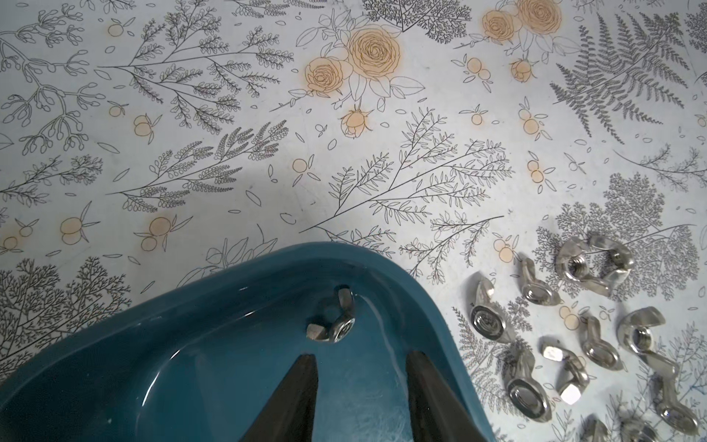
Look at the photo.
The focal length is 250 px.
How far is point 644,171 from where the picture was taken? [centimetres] It's 19 cm away.
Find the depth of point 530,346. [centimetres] Point 530,346 sits about 16 cm away.
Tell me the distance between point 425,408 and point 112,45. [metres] Looks like 0.25 m.
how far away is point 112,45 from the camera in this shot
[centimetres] Approximately 16 cm.
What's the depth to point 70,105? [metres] Approximately 0.15 m.
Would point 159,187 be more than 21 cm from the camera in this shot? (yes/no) no
